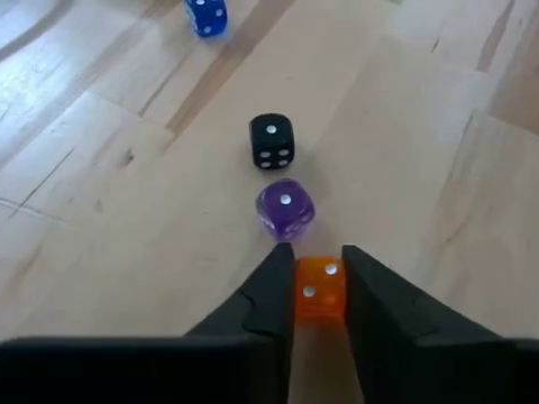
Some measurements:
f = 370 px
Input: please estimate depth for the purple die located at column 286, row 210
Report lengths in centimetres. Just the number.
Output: 10
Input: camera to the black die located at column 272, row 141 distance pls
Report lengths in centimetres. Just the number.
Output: 11
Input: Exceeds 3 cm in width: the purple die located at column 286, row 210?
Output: no
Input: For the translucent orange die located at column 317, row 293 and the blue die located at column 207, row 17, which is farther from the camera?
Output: blue die
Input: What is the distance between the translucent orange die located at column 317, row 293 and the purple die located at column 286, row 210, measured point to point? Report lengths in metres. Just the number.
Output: 0.02
